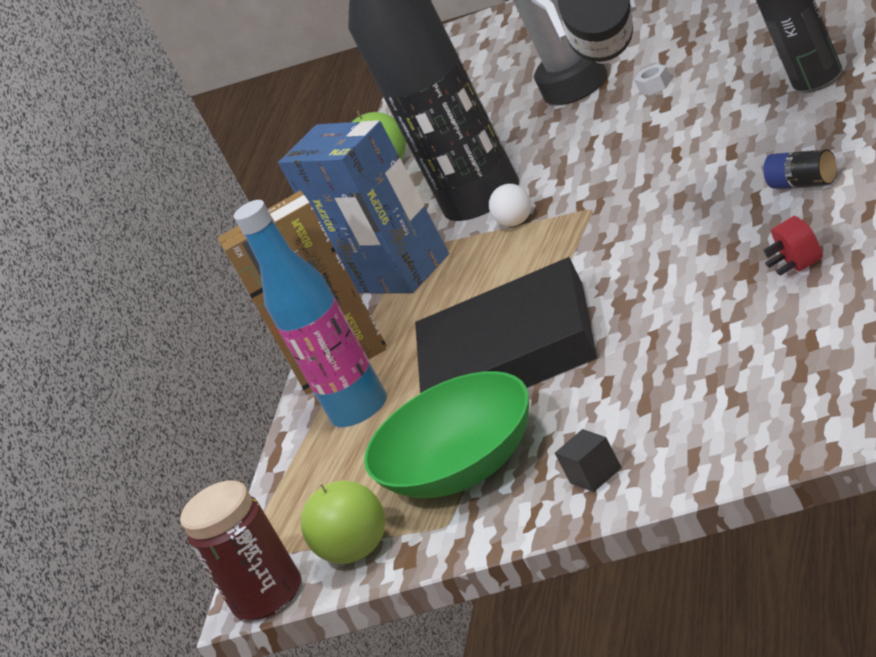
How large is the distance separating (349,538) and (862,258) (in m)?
0.515

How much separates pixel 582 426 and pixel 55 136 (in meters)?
0.918

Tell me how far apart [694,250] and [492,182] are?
31.6cm

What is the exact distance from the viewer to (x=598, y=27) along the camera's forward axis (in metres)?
2.082

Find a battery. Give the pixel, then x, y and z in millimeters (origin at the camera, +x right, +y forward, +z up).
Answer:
[800, 168], at (337, 2325, 148)

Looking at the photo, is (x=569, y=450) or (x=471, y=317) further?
(x=471, y=317)

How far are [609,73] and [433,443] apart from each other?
669 millimetres

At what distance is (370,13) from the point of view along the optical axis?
8.187ft

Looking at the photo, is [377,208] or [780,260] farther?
[377,208]

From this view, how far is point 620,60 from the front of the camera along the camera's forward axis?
2.765 metres

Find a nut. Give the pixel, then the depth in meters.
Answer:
(652, 79), 2.650 meters

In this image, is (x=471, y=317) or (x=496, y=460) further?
(x=471, y=317)

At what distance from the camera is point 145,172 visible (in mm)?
3020

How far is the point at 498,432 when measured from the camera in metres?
2.213

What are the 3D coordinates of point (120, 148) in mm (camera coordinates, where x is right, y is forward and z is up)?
(-377, 2976, 214)

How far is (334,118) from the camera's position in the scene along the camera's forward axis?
17.504 feet

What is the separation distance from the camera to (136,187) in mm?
2984

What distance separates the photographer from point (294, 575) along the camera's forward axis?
2.140 m

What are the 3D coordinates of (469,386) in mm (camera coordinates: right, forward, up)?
(28, 2242, -52)
